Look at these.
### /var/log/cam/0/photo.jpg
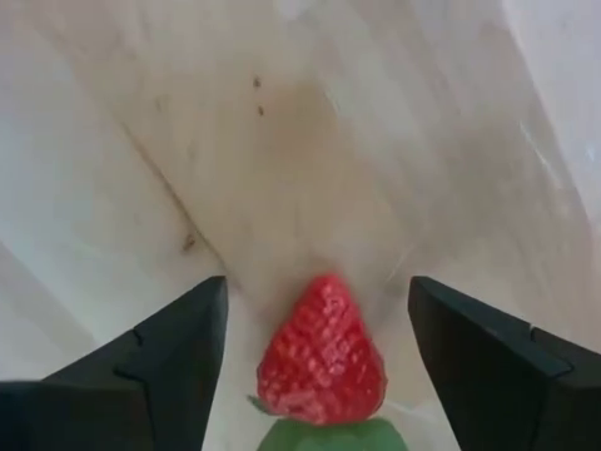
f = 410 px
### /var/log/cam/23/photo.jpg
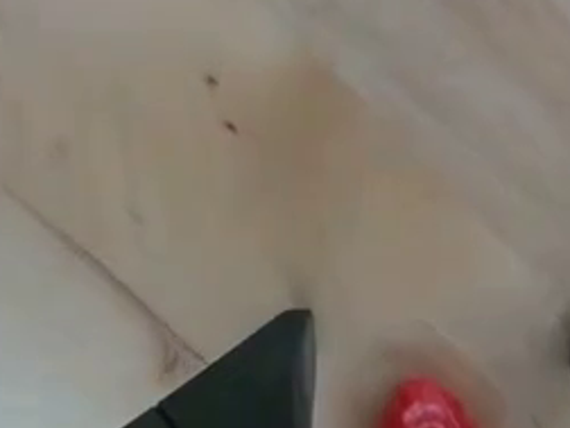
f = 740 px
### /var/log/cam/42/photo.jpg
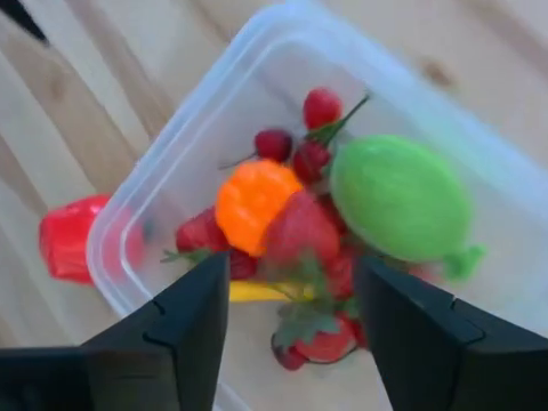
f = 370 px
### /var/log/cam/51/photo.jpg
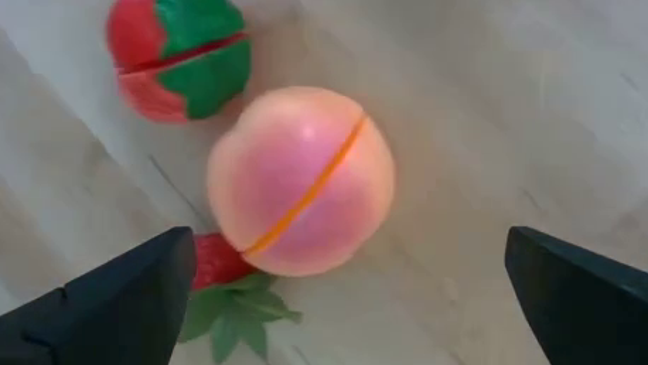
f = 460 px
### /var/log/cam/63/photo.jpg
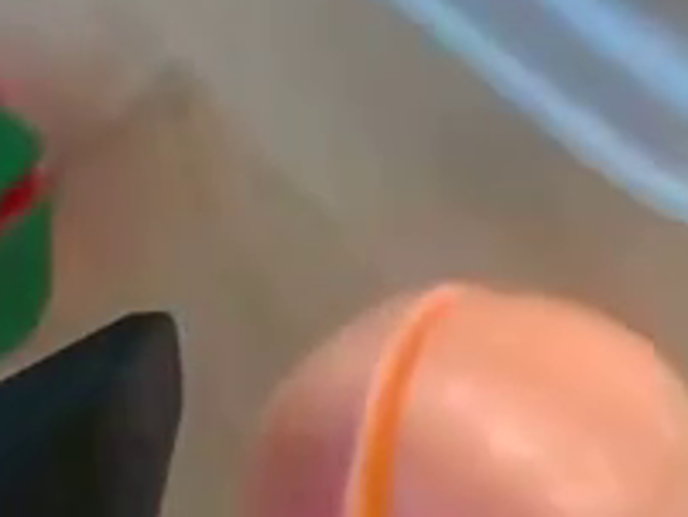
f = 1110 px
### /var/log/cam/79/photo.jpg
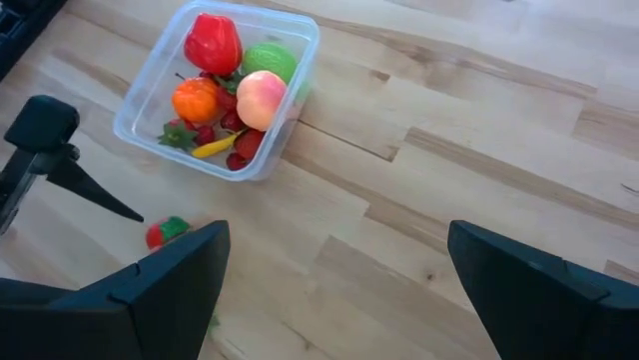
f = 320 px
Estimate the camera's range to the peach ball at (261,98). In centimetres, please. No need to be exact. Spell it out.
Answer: Twenty-nine centimetres.
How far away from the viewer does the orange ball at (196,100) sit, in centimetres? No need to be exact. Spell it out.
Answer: Thirty-three centimetres.
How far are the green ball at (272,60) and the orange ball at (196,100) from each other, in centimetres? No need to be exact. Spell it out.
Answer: Nine centimetres.
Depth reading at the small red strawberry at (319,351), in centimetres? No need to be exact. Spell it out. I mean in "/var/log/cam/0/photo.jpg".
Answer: Ten centimetres.
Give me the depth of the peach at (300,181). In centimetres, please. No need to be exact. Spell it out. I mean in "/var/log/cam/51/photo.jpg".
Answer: Eleven centimetres.
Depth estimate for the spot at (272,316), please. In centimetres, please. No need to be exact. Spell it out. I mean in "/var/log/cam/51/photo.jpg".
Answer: Fifteen centimetres.
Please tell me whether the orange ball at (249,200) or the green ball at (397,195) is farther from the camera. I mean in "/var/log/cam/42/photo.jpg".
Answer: The orange ball.
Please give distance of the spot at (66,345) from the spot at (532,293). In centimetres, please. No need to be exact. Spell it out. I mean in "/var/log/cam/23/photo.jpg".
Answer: Seven centimetres.
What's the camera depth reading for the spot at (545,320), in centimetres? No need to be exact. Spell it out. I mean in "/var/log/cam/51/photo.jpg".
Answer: Nine centimetres.
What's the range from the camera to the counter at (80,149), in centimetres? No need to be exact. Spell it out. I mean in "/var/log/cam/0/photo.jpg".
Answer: Ten centimetres.
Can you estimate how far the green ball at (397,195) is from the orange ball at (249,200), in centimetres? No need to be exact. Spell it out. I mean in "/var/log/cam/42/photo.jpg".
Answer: Seven centimetres.
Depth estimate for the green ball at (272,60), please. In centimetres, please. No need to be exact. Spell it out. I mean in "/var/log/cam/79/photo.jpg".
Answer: Thirty-two centimetres.
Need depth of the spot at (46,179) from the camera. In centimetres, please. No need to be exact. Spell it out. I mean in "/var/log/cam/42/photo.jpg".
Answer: Twenty-eight centimetres.
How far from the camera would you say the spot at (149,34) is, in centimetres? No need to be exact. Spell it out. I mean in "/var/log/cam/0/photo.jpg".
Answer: Nine centimetres.
